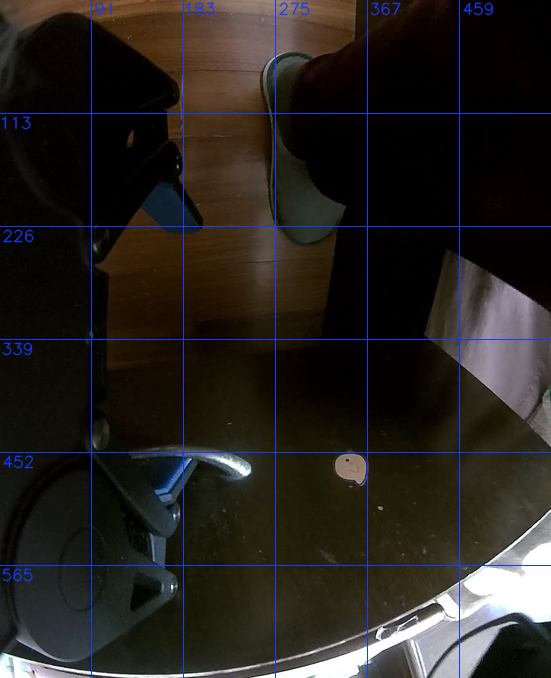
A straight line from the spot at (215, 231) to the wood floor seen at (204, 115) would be 15.3 cm long.
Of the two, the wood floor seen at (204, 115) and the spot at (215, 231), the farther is the spot at (215, 231).
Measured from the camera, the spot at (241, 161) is 36.5 cm away.
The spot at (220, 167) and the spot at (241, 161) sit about 2.6 cm from each other.
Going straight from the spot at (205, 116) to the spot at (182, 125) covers 3.0 cm.
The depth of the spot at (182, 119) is 31.6 cm.
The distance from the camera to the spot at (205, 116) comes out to 32.1 cm.
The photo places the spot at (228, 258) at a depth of 43.2 cm.
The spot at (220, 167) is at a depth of 36.2 cm.
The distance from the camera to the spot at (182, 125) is 32.0 cm.
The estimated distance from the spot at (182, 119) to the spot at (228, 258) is 19.6 cm.
